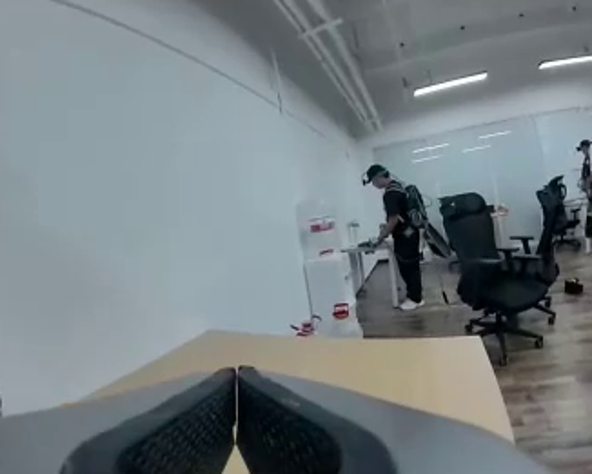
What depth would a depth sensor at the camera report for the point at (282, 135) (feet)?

6.6

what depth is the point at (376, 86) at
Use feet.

14.8

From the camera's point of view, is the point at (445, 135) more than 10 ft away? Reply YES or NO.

YES

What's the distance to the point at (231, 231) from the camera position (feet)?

4.3

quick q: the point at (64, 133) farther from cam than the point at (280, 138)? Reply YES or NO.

NO

